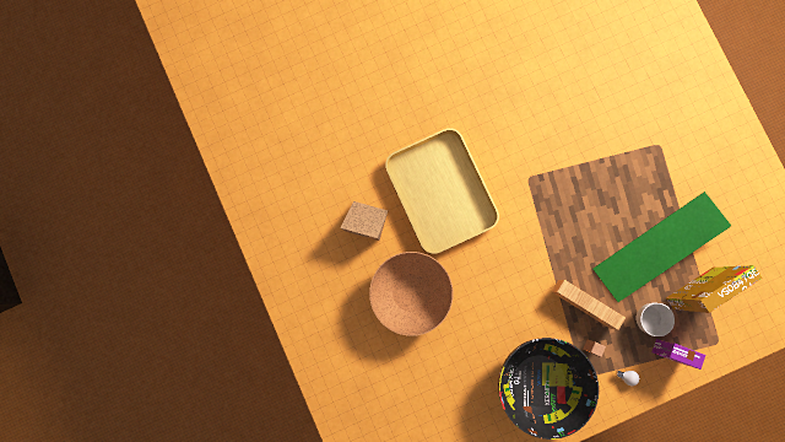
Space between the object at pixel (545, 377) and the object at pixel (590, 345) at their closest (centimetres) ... 2
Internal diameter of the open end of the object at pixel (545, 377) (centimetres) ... 16
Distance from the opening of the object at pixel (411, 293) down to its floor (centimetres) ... 6
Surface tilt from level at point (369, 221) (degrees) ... 52
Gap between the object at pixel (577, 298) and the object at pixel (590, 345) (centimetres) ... 4
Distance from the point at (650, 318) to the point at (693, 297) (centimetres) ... 11
